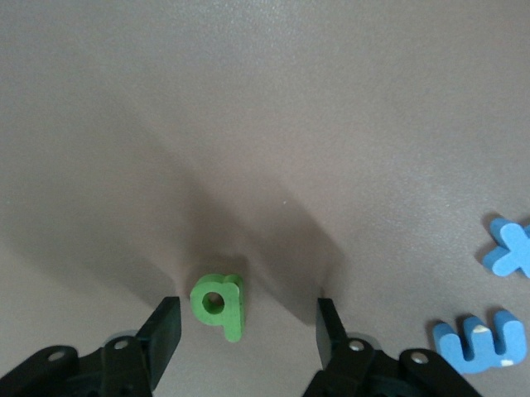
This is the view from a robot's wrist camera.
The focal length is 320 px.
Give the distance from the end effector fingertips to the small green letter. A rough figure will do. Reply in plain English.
It's 1 inch.
